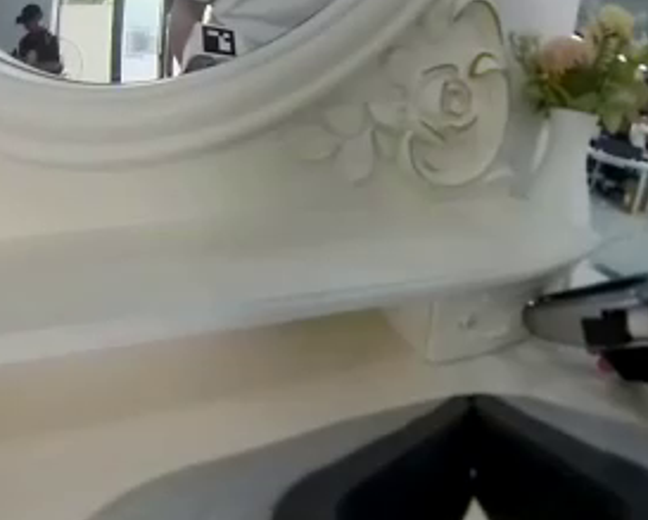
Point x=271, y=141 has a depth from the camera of 26 centimeters.
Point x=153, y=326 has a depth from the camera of 17 centimeters.
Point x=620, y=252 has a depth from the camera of 260 centimeters.
